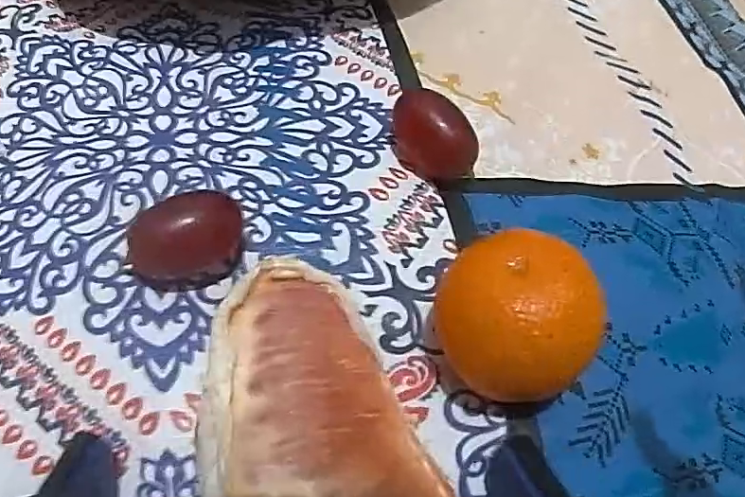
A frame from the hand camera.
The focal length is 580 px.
Input: If the image were flipped vertically, which would be further left, the dark red grape at (184, 235) or the small loose orange at (520, 312)?
Output: The dark red grape.
Input: If this photo were rotated 90 degrees counterclockwise, would the small loose orange at (520, 312) end up above or below the dark red grape at (184, 235)?
Output: Above.
